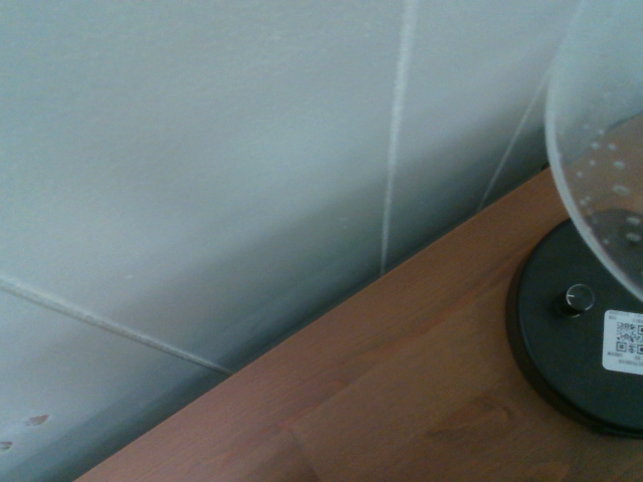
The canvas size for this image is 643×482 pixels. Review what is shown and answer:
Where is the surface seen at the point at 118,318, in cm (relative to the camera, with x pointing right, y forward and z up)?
(-9.2, 27.6, -3.8)

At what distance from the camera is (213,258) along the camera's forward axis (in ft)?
0.917

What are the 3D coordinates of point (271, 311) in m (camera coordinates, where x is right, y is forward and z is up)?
(-0.033, 0.399, -0.050)

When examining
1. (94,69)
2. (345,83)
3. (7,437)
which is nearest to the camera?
(94,69)

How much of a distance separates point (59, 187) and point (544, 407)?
28.3 cm

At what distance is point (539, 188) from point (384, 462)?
19.3cm

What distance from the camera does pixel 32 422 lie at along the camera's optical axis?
1.044ft

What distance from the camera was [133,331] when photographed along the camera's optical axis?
0.297 m

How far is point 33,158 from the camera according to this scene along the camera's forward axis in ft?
0.540

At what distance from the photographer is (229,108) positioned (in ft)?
0.636

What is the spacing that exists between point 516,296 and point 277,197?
15.4cm

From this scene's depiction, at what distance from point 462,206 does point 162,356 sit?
0.236 m

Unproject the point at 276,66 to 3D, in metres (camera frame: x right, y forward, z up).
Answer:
(-0.014, 0.190, 0.053)

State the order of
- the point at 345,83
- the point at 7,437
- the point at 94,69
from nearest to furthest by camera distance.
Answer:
the point at 94,69 → the point at 345,83 → the point at 7,437

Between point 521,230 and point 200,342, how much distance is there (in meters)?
0.209

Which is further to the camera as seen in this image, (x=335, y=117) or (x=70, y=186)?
(x=335, y=117)

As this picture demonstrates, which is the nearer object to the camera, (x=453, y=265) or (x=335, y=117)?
(x=335, y=117)

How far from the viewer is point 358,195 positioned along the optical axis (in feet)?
1.036

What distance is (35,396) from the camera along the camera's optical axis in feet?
0.968

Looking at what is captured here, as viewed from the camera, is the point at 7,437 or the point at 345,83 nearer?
the point at 345,83

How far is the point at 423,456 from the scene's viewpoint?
0.342 m

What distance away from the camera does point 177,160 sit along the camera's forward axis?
7.90 inches

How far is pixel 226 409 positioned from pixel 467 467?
139 millimetres
